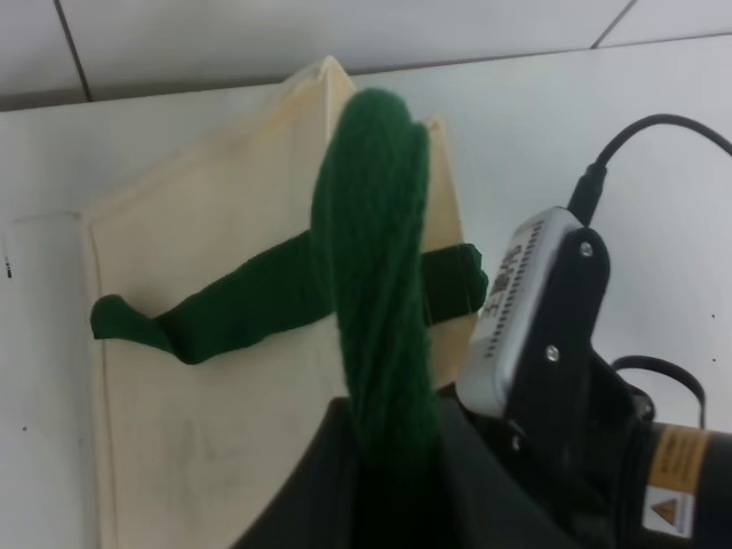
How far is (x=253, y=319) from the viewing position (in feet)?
1.280

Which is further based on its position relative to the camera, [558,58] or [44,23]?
[558,58]

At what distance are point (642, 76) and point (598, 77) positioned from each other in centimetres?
4.2

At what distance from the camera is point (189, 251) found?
17.41 inches

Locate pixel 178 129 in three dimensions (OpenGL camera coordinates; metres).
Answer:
(-0.134, 0.103, -0.483)

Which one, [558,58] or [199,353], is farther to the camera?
[558,58]

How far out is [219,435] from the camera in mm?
415

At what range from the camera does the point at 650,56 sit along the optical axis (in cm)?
60.0

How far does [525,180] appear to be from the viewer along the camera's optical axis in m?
0.544

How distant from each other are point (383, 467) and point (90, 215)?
409 mm

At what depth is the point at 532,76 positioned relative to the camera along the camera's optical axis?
1.861 feet

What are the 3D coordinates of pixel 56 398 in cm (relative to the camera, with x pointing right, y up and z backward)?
(-19.0, -7.2, -42.3)

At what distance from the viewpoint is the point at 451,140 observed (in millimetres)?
537

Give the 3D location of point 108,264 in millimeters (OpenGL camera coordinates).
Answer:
(-170, 9, -450)

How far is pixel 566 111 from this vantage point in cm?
56.7

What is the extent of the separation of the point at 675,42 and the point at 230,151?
409 millimetres

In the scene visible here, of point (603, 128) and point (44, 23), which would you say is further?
point (603, 128)

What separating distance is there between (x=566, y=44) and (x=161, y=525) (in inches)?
18.51

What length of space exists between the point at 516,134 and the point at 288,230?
22.8 cm

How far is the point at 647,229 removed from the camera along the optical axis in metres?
0.560

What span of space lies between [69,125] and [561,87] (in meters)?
0.375
